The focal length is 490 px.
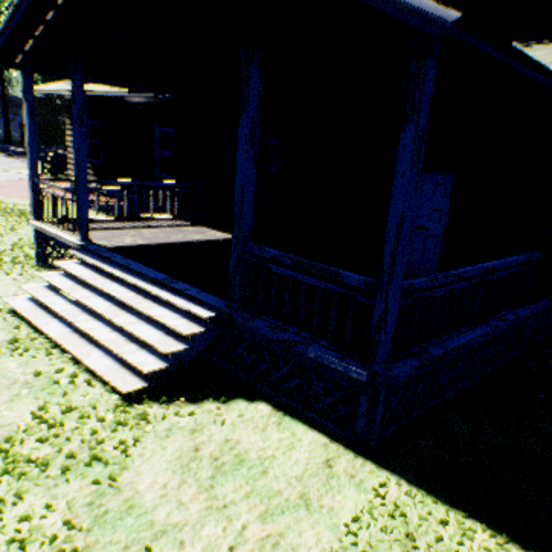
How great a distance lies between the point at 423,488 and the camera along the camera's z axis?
507 centimetres

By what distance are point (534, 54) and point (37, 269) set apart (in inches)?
498

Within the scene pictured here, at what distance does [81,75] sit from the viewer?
9.83m

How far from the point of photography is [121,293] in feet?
27.5

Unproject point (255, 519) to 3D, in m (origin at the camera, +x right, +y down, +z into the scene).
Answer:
(-0.18, 2.32, 4.53)

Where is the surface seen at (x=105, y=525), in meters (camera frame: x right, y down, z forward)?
(-1.50, 2.24, 4.40)

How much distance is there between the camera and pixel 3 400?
250 inches

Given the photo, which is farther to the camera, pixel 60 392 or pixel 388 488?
pixel 60 392

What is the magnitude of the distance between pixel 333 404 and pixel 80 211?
22.1 feet

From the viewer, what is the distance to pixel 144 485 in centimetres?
493

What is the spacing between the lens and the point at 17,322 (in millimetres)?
8877

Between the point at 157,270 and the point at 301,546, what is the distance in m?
6.02

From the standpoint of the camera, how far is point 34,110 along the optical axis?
11.8 m

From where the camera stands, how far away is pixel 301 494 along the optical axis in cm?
489

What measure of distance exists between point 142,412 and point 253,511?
218 centimetres

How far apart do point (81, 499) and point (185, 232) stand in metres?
8.99

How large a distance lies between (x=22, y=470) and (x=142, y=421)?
55.0 inches

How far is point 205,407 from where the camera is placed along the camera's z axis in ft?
21.2

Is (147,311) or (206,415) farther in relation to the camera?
(147,311)

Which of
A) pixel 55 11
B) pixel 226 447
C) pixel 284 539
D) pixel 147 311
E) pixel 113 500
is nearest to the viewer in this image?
pixel 284 539

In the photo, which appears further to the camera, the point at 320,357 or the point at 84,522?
the point at 320,357

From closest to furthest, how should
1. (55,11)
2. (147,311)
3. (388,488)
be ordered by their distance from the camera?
(388,488)
(147,311)
(55,11)

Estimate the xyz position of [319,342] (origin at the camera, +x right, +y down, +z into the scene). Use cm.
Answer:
(57, 85, 602)
